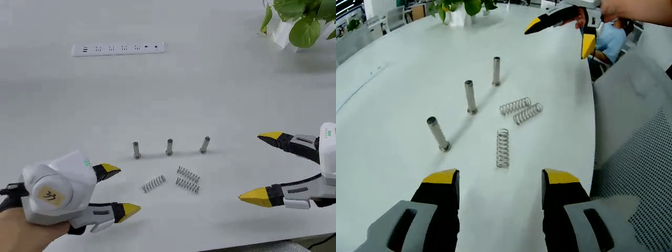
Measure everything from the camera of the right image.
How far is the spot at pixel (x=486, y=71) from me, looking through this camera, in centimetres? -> 30.0 centimetres
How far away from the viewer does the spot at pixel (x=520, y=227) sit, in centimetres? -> 13.3 centimetres
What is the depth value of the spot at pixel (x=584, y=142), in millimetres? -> 205 millimetres
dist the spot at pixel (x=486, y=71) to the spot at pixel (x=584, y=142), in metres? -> 0.243 metres
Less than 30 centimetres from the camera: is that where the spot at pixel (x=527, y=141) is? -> yes
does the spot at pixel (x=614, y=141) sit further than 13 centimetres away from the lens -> yes
